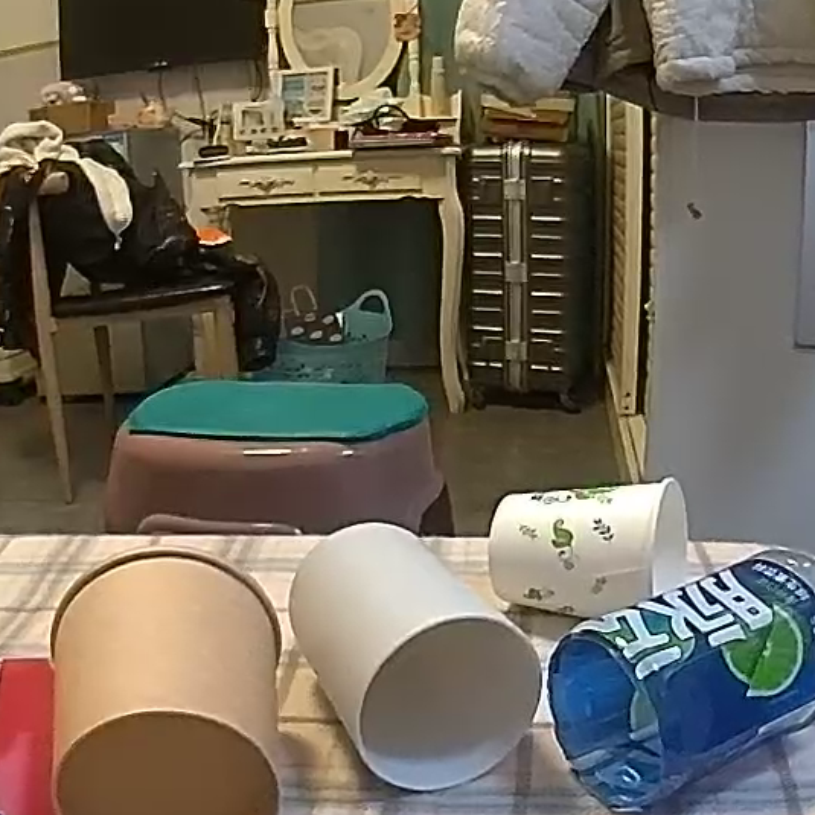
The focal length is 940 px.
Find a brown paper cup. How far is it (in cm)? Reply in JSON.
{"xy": [163, 643], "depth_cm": 29.1}
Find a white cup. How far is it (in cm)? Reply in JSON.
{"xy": [433, 684], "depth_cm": 32.2}
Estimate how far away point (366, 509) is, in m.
0.869
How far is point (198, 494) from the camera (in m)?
0.872
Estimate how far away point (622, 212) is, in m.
2.152
